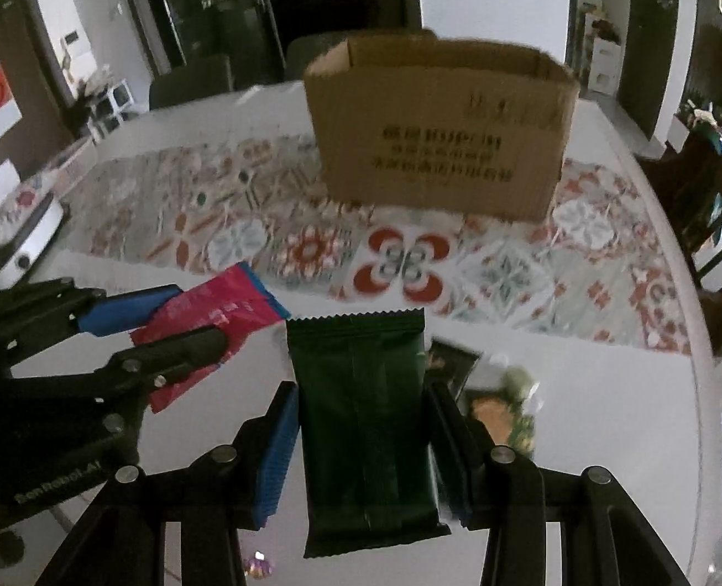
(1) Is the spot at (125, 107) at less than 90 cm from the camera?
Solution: no
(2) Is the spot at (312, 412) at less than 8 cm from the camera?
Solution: no
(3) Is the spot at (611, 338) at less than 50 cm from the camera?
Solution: yes
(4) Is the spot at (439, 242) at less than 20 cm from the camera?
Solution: no
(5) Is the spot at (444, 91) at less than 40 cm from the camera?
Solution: yes
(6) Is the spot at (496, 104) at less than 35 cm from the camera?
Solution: yes
